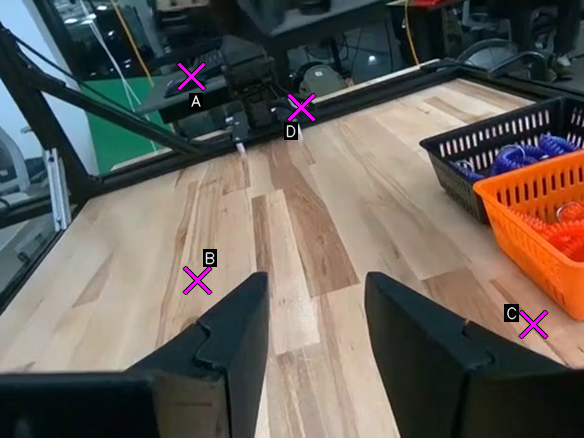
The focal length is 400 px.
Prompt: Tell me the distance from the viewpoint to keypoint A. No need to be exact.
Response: 46 in

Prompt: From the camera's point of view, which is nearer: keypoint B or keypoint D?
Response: keypoint B

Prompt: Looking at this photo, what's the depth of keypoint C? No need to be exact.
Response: 10 in

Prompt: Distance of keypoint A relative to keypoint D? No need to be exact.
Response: 22 in

